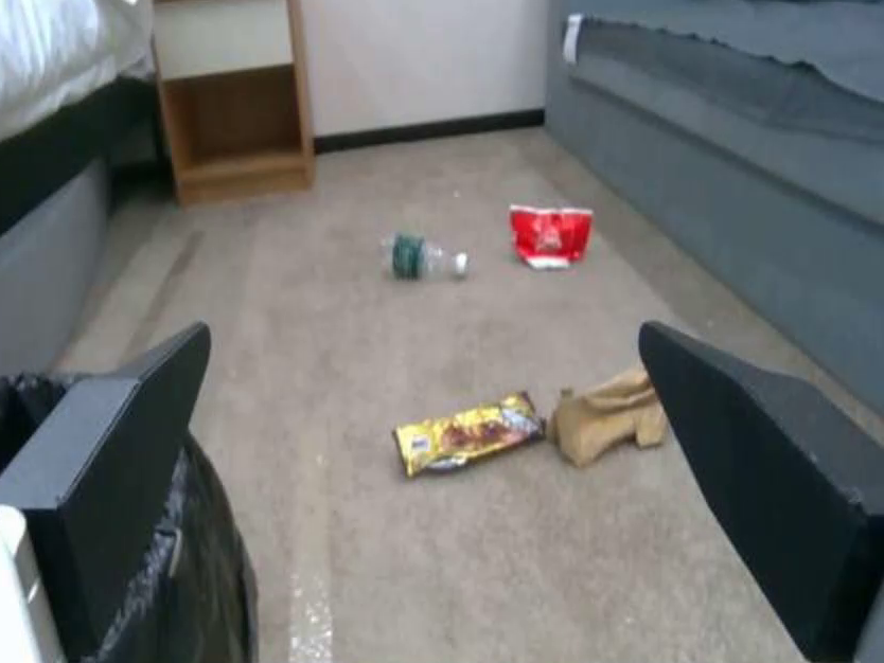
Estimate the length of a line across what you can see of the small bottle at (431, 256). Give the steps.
Actual size ~ 17.0 cm
Edges: (384, 256), (467, 256)
Size in pixels = 467 - 384 = 83 px
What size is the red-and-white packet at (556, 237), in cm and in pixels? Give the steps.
Actual size ~ 14.6 cm
Edges: (513, 236), (587, 239)
Size in pixels = sqrt((587 - 513)**2 + (239 - 236)**2) = 74 px
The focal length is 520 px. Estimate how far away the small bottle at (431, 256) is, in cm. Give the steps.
Depth = focal length * actual size / size in pixels = 520 * 17.0 / 83 = 106.5 cm
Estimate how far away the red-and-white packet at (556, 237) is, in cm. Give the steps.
Depth = focal length * actual size / size in pixels = 520 * 14.6 / 74 = 102.6 cm
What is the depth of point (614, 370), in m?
0.784
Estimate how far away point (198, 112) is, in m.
1.727
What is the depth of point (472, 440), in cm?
67.6
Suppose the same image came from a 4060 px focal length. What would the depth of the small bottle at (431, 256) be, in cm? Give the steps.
Depth = focal length * actual size / size in pixels = 4060 * 17.0 / 83 = 831.6 cm
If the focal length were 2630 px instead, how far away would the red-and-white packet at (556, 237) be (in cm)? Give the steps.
Depth = focal length * actual size / size in pixels = 2630 * 14.6 / 74 = 518.9 cm
